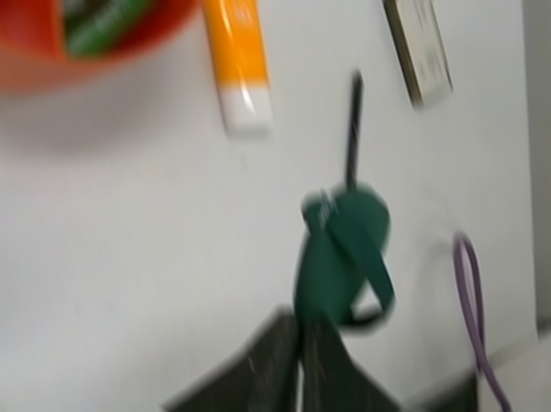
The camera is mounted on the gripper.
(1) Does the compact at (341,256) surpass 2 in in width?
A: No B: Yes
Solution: A
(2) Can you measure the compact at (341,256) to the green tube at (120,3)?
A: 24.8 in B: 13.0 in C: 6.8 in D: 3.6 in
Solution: C
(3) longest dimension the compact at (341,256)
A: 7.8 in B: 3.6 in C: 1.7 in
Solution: C
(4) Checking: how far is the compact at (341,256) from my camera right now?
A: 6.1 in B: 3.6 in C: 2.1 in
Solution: A
